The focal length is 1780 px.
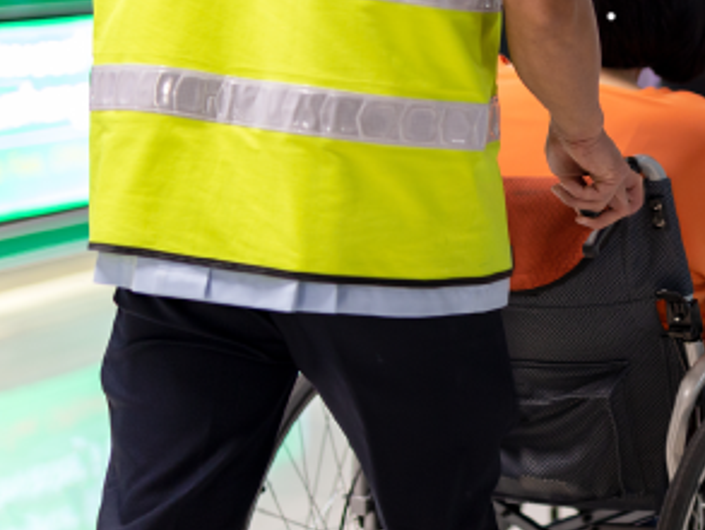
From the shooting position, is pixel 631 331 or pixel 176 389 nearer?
pixel 176 389

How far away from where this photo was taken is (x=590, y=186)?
173 centimetres

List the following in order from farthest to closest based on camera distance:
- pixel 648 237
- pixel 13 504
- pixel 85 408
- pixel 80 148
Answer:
pixel 80 148 > pixel 85 408 > pixel 13 504 > pixel 648 237

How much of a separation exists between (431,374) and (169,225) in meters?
0.26

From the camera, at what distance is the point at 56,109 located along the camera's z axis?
5.09m

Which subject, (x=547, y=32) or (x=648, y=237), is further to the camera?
(x=648, y=237)

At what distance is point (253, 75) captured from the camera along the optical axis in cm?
148

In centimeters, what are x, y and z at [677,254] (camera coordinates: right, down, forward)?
(35, -1, 191)

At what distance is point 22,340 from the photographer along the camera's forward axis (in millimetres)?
4468

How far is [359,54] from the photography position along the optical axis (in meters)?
1.46

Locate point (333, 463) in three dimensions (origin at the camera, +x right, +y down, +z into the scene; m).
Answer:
(-0.03, 0.34, 3.09)

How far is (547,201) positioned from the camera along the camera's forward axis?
6.20ft

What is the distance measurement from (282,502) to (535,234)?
1.15 metres

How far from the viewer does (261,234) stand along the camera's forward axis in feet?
4.89

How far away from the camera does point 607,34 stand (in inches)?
82.8

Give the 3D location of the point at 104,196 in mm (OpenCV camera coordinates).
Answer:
(-216, -60, 1582)

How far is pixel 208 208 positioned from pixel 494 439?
0.33 meters

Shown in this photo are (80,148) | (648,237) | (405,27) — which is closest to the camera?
(405,27)

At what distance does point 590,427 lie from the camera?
1976mm

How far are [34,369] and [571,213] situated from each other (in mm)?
2529

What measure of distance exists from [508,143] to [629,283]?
0.24 meters

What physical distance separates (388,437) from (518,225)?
441 mm
